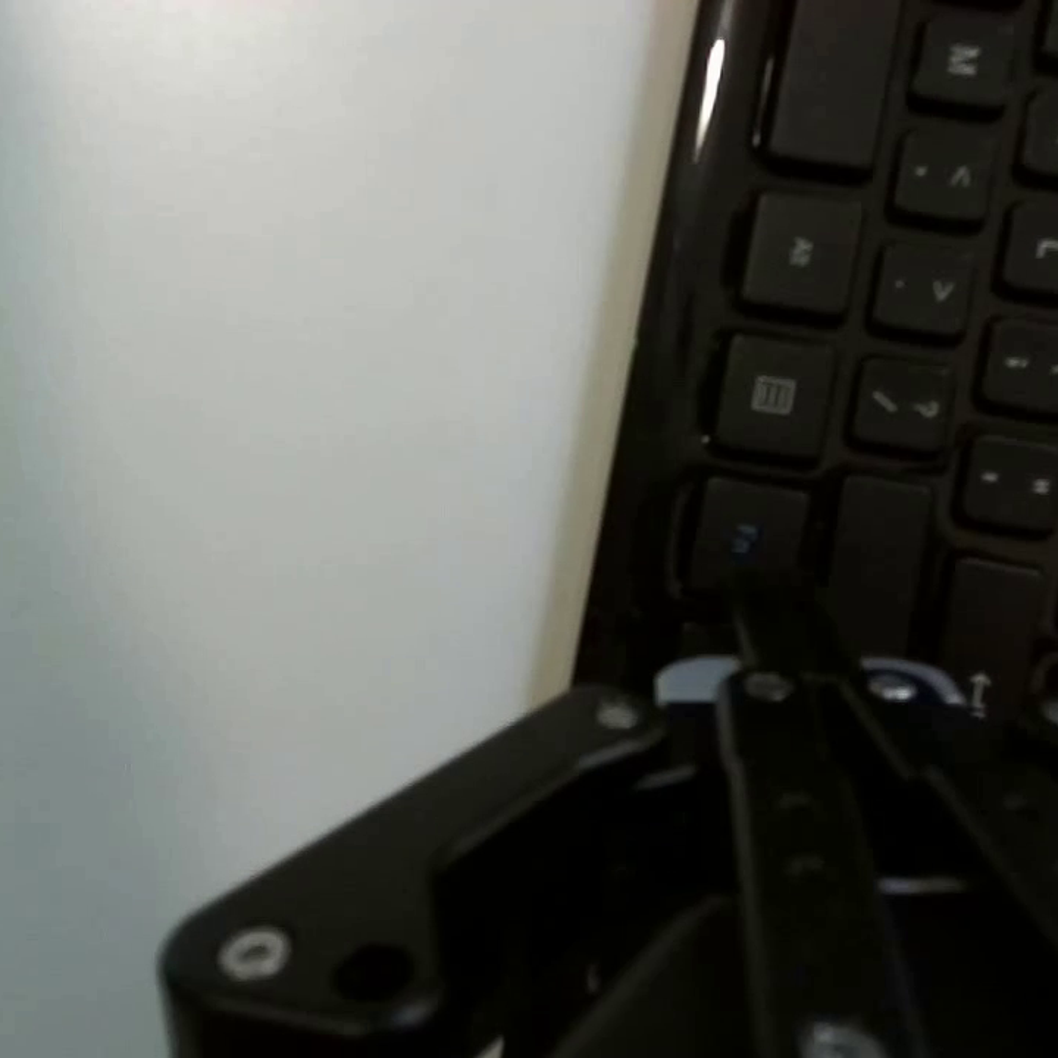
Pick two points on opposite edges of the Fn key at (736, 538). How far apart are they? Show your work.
Physical size ~ 1.7 cm
Endpoints: (694, 531), (801, 550)
Size in the image = sqrt((801 - 694)**2 + (550 - 531)**2) = 109 px
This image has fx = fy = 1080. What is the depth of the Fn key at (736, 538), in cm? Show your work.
Distance from the camera = focal length * physical size / size in the image = 1080 * 1.7 / 109 = 16.8 cm
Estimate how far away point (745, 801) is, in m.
0.098
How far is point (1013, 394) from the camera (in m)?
0.172
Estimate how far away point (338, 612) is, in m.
0.188
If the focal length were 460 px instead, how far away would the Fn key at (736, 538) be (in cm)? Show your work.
Distance from the camera = focal length * physical size / size in the image = 460 * 1.7 / 109 = 7.2 cm
